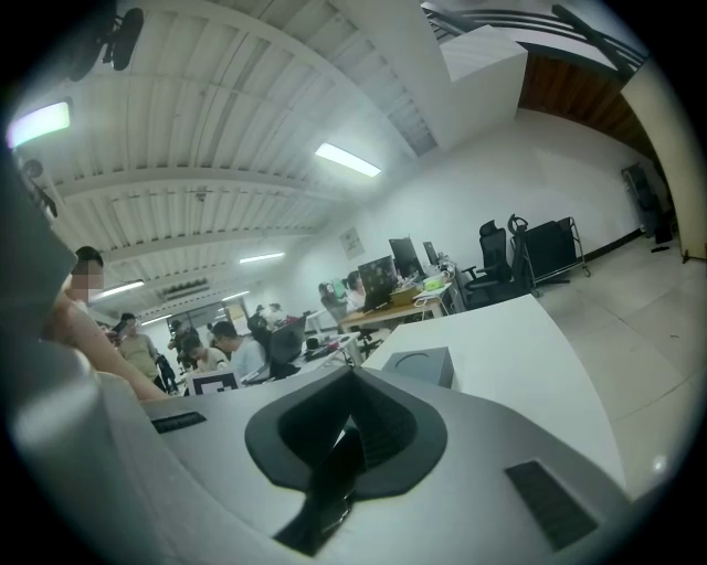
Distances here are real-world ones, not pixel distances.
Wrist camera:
Question: Compute the norm of the vector from the spot at column 222, row 232 to the spot at column 200, row 228. Reply in plain English.
Answer: approx 1.7 ft

Question: I'm wondering how far the spot at column 314, row 169 is from the spot at column 340, row 246. Reply in plain English.
Answer: It's about 6.7 ft.

Question: Less than 20 ft from the camera: is that where the spot at column 326, row 306 is? Reply YES or NO.
Answer: YES

Question: For the spot at column 314, row 169 and the spot at column 348, row 265, whose distance to the camera is larger? Reply in plain English.
Answer: Looks like the spot at column 348, row 265.

Question: Check the photo: how much farther is the spot at column 340, row 246 than the spot at column 222, row 232? Reply in plain English.
Answer: 3.8 ft more distance.

